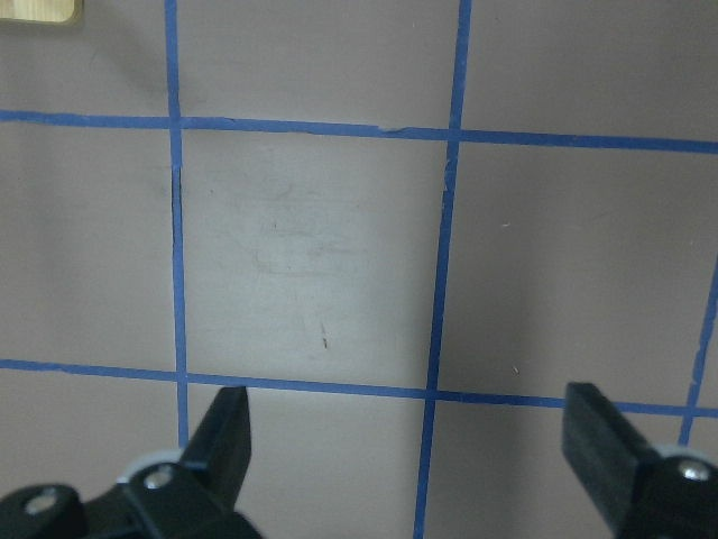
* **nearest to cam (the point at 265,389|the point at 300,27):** point at 300,27
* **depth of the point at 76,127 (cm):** 45.5
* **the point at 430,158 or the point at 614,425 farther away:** point at 430,158
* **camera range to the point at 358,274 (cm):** 47.2
